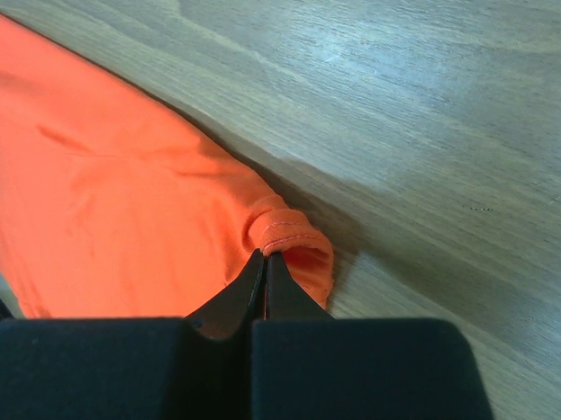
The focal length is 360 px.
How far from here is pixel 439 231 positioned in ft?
0.472

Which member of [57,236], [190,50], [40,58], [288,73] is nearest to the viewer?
[288,73]

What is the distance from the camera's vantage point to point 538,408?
137 mm

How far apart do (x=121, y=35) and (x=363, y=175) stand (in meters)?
0.185

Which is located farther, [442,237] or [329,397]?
[442,237]

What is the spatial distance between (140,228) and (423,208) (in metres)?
0.198

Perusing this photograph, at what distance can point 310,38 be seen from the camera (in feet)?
0.515

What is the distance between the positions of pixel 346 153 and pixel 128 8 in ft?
0.556

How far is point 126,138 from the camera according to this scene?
23.7cm

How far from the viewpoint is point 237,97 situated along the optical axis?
0.186m

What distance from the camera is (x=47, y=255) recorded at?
1.218ft

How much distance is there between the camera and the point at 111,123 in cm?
24.3

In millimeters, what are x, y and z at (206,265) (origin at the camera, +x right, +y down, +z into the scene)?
(-46, 35, 224)

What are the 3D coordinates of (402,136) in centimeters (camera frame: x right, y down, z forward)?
(5.0, -3.0, 14.4)

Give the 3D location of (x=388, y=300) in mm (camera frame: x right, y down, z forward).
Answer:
(50, 42, 164)

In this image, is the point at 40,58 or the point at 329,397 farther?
the point at 40,58

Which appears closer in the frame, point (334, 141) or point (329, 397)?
point (329, 397)

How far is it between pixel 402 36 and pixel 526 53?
4.2 cm

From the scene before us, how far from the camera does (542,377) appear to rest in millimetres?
134

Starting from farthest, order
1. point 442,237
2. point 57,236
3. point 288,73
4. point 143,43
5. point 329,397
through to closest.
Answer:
point 57,236
point 143,43
point 288,73
point 442,237
point 329,397

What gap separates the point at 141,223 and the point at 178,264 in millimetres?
43

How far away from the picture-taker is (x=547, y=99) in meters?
0.115

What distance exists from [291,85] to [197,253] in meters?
0.119
